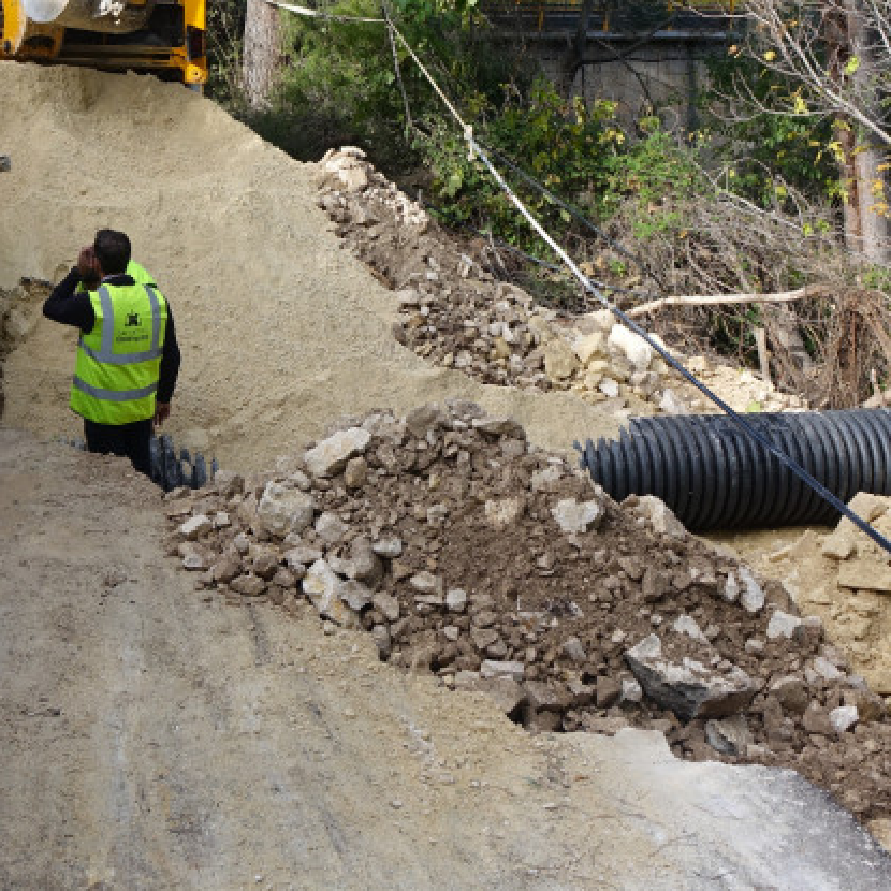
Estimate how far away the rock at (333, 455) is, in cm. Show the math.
Edge pixels: (308, 471), (367, 430)
Actual span ≈ 26.8 cm
Apparent span = √((367 - 308)² + (471 - 430)²) = 72 px
Focal length ≈ 1320 px
Depth = focal length · actual span / apparent span = 1320 · 26.8 / 72 = 491.3 cm
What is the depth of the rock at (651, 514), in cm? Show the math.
Edge pixels: (634, 495), (680, 539)
Actual span ≈ 22.9 cm
Apparent span = √((680 - 634)² + (539 - 495)²) = 64 px
Depth = focal length · actual span / apparent span = 1320 · 22.9 / 64 = 472.3 cm
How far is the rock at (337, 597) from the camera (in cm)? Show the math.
Edge pixels: (303, 577), (360, 618)
Actual span ≈ 22.5 cm
Apparent span = √((360 - 303)² + (618 - 577)²) = 70 px
Depth = focal length · actual span / apparent span = 1320 · 22.5 / 70 = 424.3 cm
